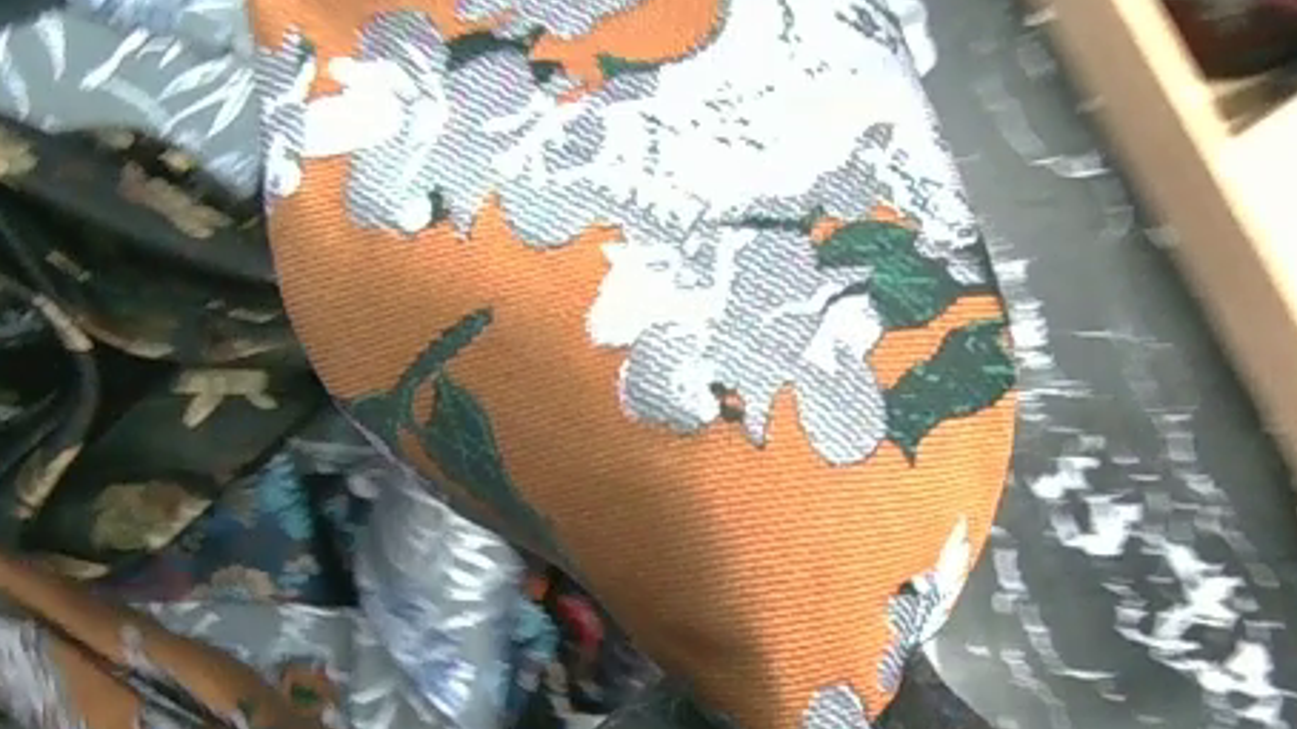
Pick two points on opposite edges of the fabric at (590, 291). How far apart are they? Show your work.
True size ≈ 4.8 cm
Edge pixels: (336, 393), (944, 152)
Size in the image = sqrt((944 - 336)^2 + (393 - 152)^2) = 654 px
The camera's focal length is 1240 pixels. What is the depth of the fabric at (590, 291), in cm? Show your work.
Depth = focal length * true size / size in the image = 1240 * 4.8 / 654 = 9.1 cm
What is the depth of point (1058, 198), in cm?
46.2
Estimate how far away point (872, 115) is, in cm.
9.0
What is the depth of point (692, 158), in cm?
8.7
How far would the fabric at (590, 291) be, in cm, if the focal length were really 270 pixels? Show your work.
Depth = focal length * true size / size in the image = 270 * 4.8 / 654 = 2.0 cm
